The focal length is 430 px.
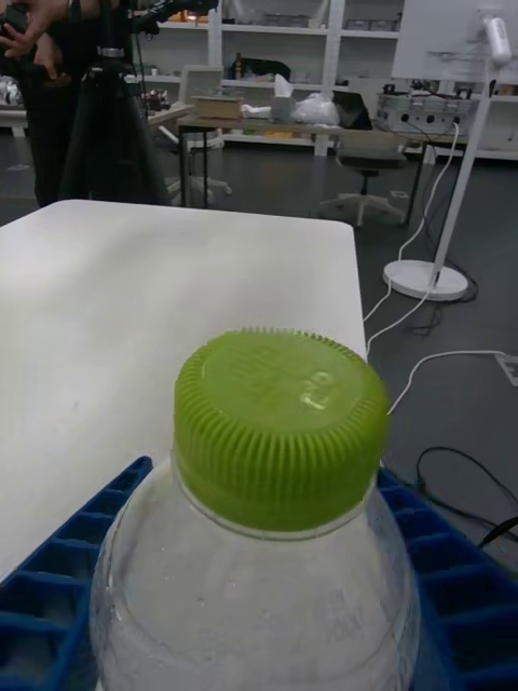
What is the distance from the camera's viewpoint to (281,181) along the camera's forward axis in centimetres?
449.5

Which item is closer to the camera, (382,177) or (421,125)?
(421,125)

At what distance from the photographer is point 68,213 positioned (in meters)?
0.802

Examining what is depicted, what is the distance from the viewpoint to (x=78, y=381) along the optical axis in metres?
0.383

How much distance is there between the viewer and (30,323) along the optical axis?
465 millimetres

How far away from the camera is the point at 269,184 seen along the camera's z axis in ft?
14.387

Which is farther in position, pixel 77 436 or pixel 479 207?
pixel 479 207

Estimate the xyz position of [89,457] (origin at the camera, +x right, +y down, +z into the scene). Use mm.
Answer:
(-124, 81, 311)

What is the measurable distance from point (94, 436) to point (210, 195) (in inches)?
147.84

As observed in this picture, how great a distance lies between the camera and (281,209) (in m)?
3.579

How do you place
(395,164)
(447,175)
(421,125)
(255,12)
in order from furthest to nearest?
(255,12) > (447,175) > (395,164) > (421,125)

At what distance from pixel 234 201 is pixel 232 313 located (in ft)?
11.561

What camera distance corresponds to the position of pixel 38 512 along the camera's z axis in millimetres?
271

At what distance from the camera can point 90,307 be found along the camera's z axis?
0.501 m

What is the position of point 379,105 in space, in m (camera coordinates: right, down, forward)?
(0.688, -1.362, 2.367)

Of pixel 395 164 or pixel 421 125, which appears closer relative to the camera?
pixel 421 125

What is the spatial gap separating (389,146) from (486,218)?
1.128m

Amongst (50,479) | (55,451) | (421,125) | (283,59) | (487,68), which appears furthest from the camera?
(283,59)

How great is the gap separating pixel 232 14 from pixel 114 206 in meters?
5.562

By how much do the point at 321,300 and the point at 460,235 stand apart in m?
3.023

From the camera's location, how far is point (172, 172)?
373.8cm

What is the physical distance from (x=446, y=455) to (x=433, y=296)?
110.5cm

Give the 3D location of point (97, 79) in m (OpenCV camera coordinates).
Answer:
(-0.440, -0.741, 1.160)
